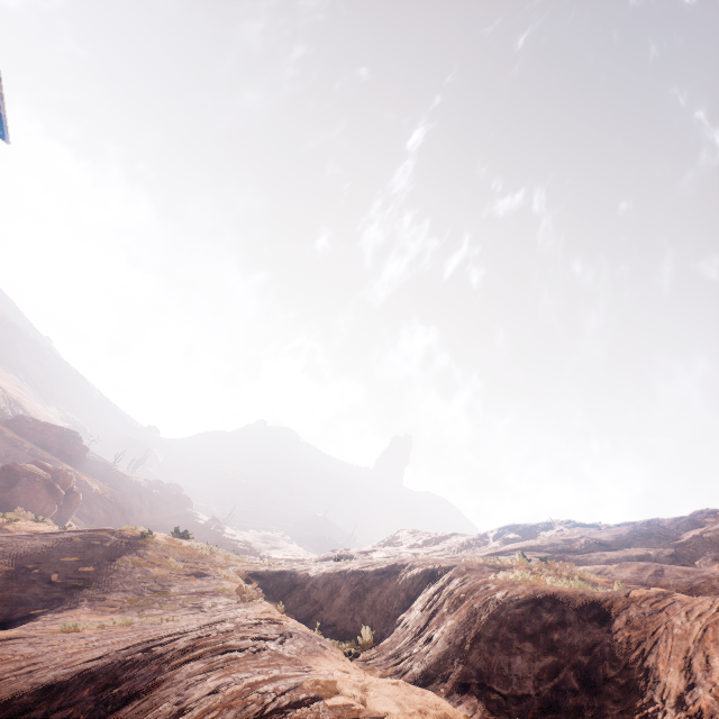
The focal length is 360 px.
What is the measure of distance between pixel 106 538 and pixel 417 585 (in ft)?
43.8

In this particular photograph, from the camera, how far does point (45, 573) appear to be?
12.5 m

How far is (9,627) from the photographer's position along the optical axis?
9914 millimetres

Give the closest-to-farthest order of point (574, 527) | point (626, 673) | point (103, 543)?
point (626, 673) → point (103, 543) → point (574, 527)

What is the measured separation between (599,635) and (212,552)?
57.5ft

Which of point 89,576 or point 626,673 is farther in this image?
point 89,576

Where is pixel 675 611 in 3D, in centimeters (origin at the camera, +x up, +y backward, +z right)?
(-412, -587, 516)

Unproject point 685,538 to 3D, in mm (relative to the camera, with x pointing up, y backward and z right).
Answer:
(-10343, -20750, 18837)

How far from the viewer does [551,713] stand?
5223 millimetres

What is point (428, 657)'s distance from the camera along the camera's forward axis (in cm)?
696

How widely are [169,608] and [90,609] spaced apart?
7.13 feet

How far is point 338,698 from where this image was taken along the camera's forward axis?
2816mm

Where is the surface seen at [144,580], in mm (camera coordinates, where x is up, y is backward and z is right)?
(-8218, -13383, -8009)

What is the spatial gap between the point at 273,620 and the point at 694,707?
556 centimetres

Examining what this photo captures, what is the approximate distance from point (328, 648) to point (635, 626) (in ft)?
16.7

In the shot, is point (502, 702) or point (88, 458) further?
point (88, 458)

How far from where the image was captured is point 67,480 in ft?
127

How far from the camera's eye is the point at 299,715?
2594 millimetres

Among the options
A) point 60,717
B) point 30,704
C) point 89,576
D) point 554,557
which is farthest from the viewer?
point 554,557

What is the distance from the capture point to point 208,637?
4832mm

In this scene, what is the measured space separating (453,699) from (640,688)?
269cm

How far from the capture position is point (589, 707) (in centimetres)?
513

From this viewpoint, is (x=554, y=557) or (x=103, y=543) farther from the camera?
(x=554, y=557)
